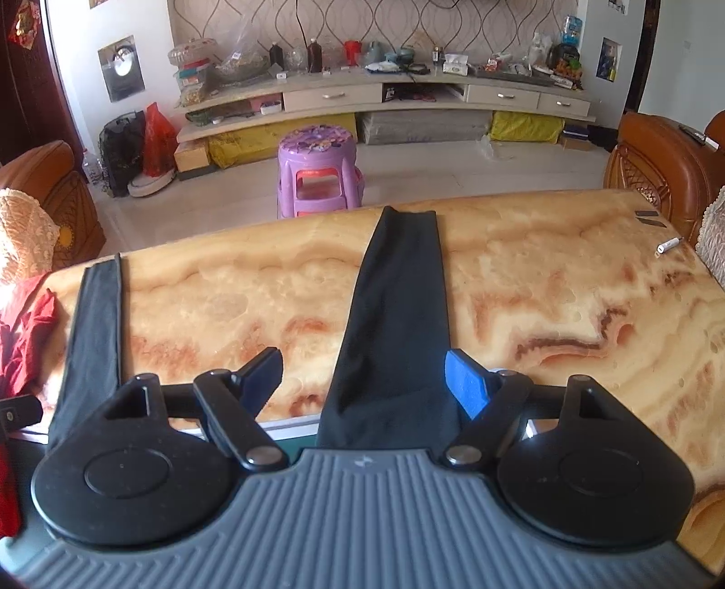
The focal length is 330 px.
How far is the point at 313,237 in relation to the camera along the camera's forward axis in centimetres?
45.3

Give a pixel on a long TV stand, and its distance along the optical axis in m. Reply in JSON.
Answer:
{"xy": [331, 97], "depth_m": 1.432}

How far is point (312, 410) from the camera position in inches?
11.46

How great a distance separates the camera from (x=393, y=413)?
0.888ft

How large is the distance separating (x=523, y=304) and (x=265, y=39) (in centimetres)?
179.4

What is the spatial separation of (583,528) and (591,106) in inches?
109.15

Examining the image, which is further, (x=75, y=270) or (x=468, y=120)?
(x=468, y=120)

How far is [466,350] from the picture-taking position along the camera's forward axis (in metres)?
0.333

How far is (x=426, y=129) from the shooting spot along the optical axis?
5.364ft

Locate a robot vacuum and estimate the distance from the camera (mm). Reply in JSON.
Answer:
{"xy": [149, 184], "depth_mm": 1423}

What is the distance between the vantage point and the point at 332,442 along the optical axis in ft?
0.831

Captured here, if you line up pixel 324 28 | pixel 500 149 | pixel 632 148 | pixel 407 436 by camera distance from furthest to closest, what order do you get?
pixel 500 149 > pixel 324 28 > pixel 632 148 > pixel 407 436

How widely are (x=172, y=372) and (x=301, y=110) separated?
1461 mm

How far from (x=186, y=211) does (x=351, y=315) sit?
1.319 metres

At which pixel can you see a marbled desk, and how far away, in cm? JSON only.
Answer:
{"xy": [520, 280], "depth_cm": 39.6}

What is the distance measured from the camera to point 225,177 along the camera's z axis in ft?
4.981

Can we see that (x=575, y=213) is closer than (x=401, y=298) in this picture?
No

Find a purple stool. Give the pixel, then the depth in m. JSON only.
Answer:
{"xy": [319, 170], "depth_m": 1.067}

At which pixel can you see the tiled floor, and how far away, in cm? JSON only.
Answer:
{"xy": [454, 171], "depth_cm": 151.1}

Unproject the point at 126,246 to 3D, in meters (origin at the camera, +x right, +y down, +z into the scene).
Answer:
(-1.048, -0.137, 1.208)

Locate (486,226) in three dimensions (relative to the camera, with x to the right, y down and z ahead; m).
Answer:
(0.176, -0.075, 0.468)

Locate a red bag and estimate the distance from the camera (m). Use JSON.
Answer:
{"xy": [159, 137], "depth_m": 1.393}

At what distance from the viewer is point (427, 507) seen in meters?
0.044
